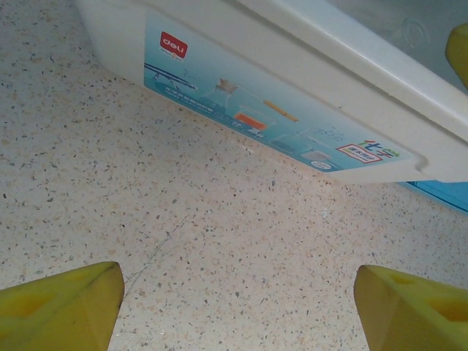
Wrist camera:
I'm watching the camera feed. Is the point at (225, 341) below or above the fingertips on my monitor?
below
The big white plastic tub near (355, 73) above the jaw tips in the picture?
yes
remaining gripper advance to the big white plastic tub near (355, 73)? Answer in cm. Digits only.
5.8
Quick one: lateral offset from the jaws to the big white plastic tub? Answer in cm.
4.8 right
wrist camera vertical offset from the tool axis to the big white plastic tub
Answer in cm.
5.7 up
